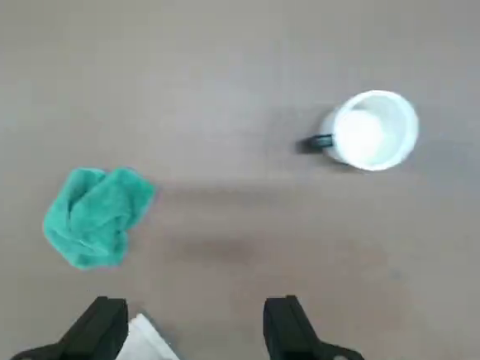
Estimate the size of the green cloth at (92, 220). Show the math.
Real span ≈ 16.0 cm
Edges: (71, 263), (119, 168)
Span in pixels = √((119 − 71)² + (263 − 168)²) = 106 px
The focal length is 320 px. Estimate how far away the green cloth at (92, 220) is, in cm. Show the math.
Depth = focal length × real span ÷ span in pixels = 320 × 16.0 ÷ 106 = 48.3 cm
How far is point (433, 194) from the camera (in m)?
0.48
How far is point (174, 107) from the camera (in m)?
0.47
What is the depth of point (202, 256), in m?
0.51
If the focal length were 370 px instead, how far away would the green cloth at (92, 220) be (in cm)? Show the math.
Depth = focal length × real span ÷ span in pixels = 370 × 16.0 ÷ 106 = 55.8 cm
